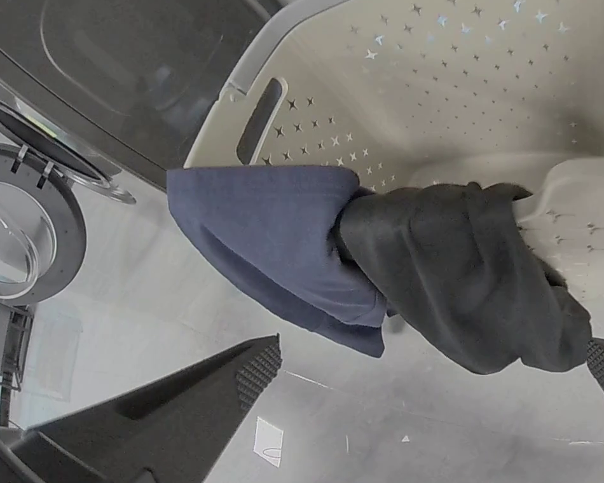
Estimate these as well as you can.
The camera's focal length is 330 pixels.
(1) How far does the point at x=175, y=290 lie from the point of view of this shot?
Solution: 0.978 metres
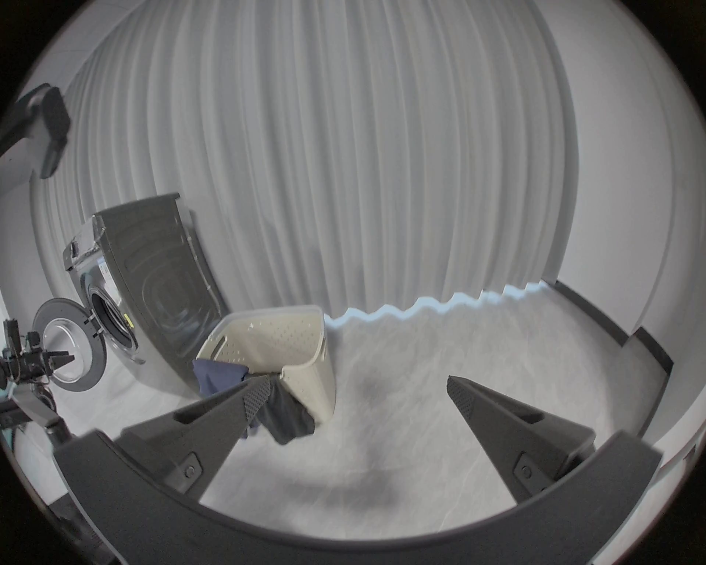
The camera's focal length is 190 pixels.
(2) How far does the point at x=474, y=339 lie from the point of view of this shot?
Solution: 0.826 metres
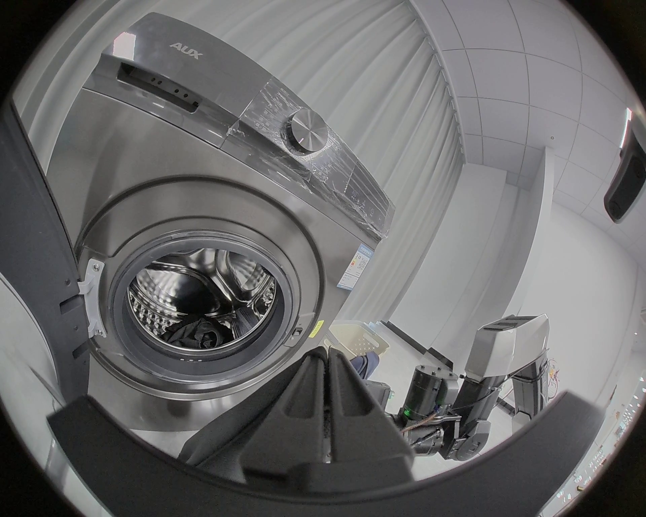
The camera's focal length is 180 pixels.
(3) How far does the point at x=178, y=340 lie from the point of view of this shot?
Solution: 0.328 metres
